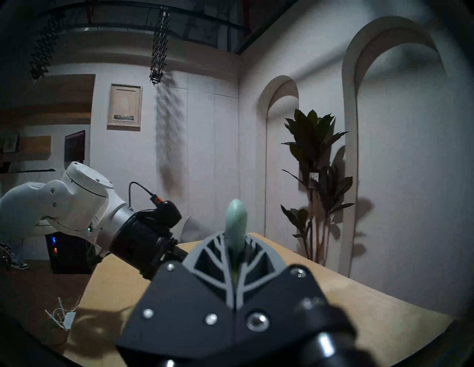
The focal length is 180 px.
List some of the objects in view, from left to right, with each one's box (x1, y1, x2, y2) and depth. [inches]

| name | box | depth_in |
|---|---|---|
| framed picture | [108, 84, 142, 128] | 80.8 |
| green potted plant | [281, 109, 353, 265] | 52.0 |

